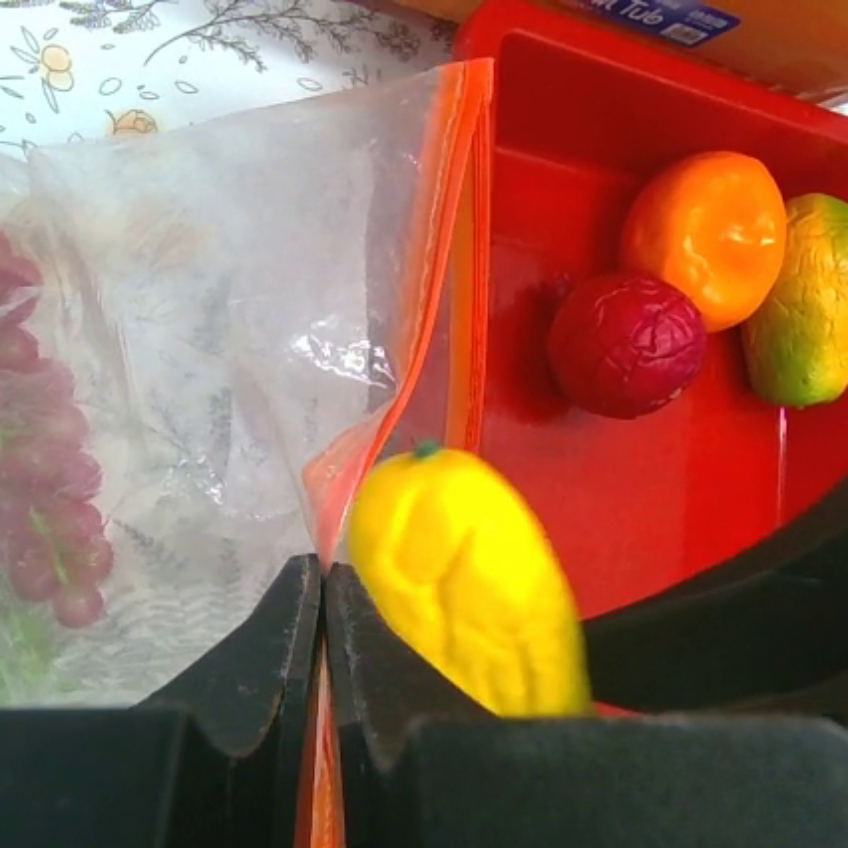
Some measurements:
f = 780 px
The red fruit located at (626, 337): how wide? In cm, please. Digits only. 6.4
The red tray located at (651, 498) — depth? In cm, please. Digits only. 41.4
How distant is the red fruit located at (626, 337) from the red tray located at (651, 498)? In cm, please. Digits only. 11.8
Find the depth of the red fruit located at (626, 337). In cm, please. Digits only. 33.1
